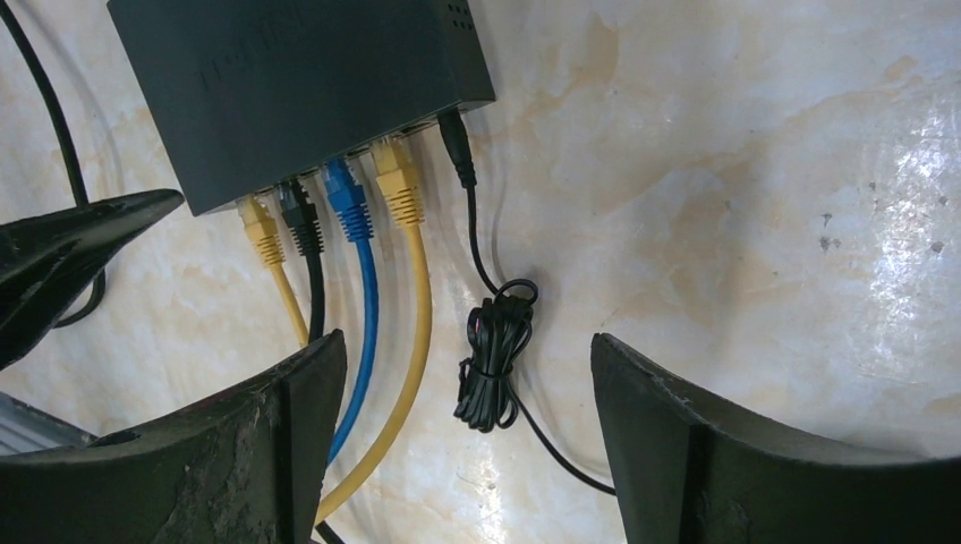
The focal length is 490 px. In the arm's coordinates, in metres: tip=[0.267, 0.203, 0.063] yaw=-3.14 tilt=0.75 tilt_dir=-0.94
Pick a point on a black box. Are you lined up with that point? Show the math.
Black box: pixel (281, 79)
Spot straight below the gripper: (519, 305)
Error right in the picture ≈ -0.092 m
Error up in the picture ≈ 0.080 m
Picture right, in the arm's axes = (cos(yaw), sin(yaw)) = (cos(-3.14), sin(-3.14)) = (-1.000, -0.002)
Picture up, in the arm's axes = (-sin(yaw), cos(yaw)) = (0.002, -1.000)
Move = error right * picture right + error up * picture up = -0.092 * (-1.000, -0.002) + 0.080 * (0.002, -1.000) = (0.092, -0.080) m
New position = tip + move = (0.267, 0.203) + (0.092, -0.080) = (0.359, 0.123) m
Length of the move = sqrt(0.092^2 + (-0.080)^2) = 0.122 m
Lined up (within 0.02 m)? 0.122 >= 0.02, so no
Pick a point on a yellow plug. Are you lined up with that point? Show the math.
Yellow plug: pixel (398, 180)
Spot straight below the gripper: (519, 305)
Error right in the picture ≈ -0.047 m
Error up in the picture ≈ 0.044 m
Picture right, in the arm's axes = (cos(yaw), sin(yaw)) = (cos(-3.14), sin(-3.14)) = (-1.000, -0.002)
Picture up, in the arm's axes = (-sin(yaw), cos(yaw)) = (0.002, -1.000)
Move = error right * picture right + error up * picture up = -0.047 * (-1.000, -0.002) + 0.044 * (0.002, -1.000) = (0.047, -0.044) m
New position = tip + move = (0.267, 0.203) + (0.047, -0.044) = (0.314, 0.159) m
Length of the move = sqrt(0.047^2 + (-0.044)^2) = 0.064 m
Lined up (within 0.02 m)? 0.064 >= 0.02, so no
